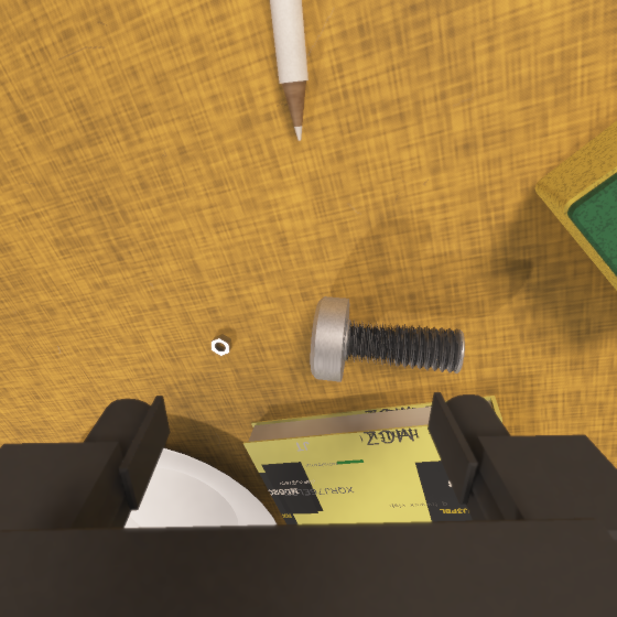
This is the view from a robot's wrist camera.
Input: How distant is the nut at 222,348 from the bolt at 378,343?
Output: 9.2 cm.
Input: How far from the camera would you say the point at 471,224 is?
Output: 16.3 cm.
Input: Compute the depth of the bolt at 378,343 in camera coordinates.
Output: 17.1 cm.
Input: Quick one: depth of the nut at 222,348?
Output: 21.8 cm.
Input: Tell me the distance from the camera to the point at 126,335.
Output: 22.9 cm.
Input: How far is the point at 248,97 located from the point at 471,224?
Output: 10.3 cm.
Input: How far from the camera would you say the point at 184,382 is?
Output: 24.0 cm.
Input: In this picture, how far from the camera is the point at 20,292?
Output: 22.7 cm.
